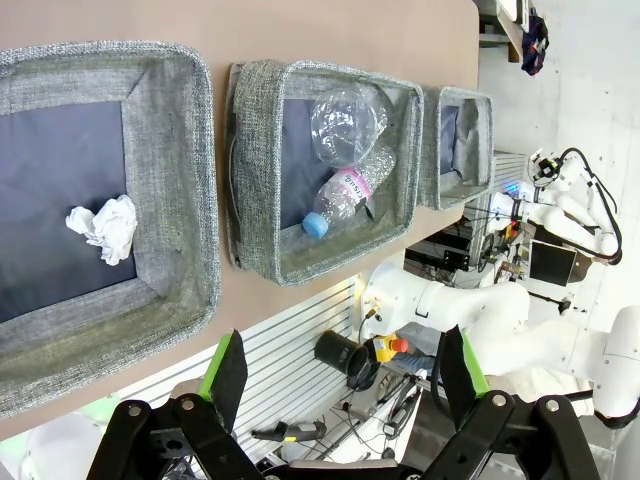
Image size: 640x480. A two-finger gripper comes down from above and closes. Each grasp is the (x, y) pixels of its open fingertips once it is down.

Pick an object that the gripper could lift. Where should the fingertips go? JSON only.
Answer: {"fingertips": [[100, 271], [101, 187]]}

